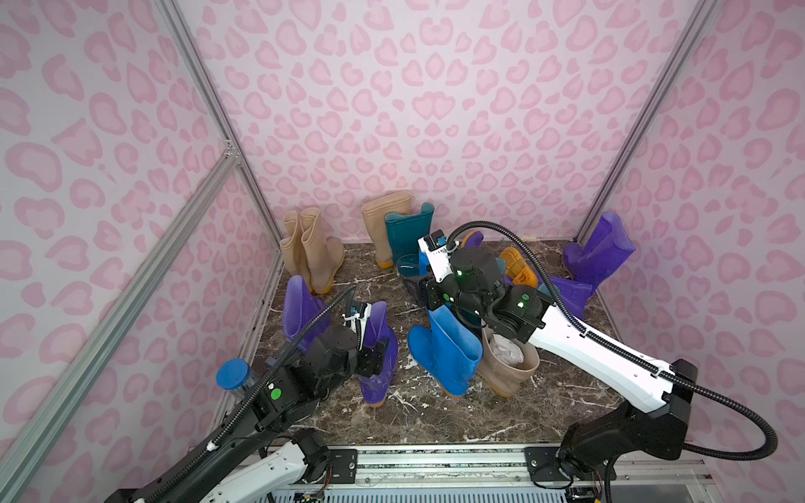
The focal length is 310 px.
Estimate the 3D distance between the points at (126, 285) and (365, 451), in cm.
63.7
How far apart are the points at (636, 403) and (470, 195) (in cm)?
80.1
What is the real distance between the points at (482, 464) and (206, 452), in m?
0.611
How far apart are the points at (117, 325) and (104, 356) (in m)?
0.055
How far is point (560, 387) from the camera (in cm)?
87.2
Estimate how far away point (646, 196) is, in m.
0.929
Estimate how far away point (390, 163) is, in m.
1.025
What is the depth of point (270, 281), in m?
1.182
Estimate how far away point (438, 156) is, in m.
1.009
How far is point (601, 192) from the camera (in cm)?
108.4
